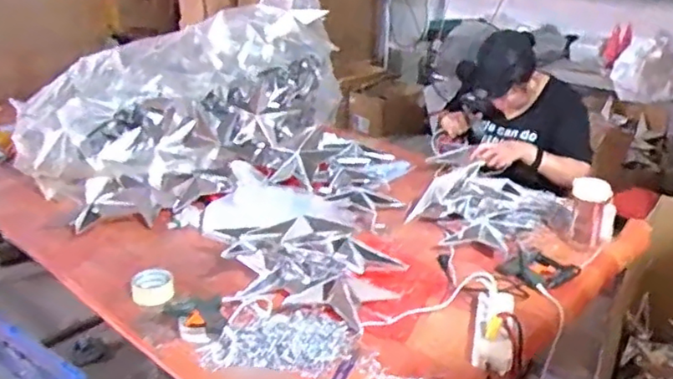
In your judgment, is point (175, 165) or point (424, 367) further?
point (175, 165)

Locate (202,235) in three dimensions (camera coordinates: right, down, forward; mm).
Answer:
(-298, 103, 1383)

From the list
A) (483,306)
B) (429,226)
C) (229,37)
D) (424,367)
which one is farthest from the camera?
(229,37)

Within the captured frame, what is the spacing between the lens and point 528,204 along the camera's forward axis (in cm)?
154.1

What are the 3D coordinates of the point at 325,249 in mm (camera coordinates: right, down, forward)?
(-22, 122, 1242)

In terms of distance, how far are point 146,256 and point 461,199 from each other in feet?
2.560

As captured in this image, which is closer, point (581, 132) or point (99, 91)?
point (99, 91)

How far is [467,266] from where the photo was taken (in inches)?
56.84

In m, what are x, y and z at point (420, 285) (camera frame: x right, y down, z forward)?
(0.182, 0.208, 1.316)

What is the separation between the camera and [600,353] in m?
1.909

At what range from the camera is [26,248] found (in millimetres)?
1656

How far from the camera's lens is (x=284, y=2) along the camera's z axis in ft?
6.448

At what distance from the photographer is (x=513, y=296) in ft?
4.081

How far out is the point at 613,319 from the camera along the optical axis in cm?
194.0

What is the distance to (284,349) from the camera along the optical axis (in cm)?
109.3

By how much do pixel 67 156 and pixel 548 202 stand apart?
1.227m

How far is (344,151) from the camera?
1.750 m

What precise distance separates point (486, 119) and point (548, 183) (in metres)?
0.280

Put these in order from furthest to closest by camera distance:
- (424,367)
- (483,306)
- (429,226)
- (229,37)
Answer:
1. (229,37)
2. (429,226)
3. (483,306)
4. (424,367)

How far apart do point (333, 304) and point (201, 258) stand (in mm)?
343

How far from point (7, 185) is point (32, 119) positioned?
256 millimetres

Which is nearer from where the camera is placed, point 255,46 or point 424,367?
point 424,367

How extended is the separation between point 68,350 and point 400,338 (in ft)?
4.306
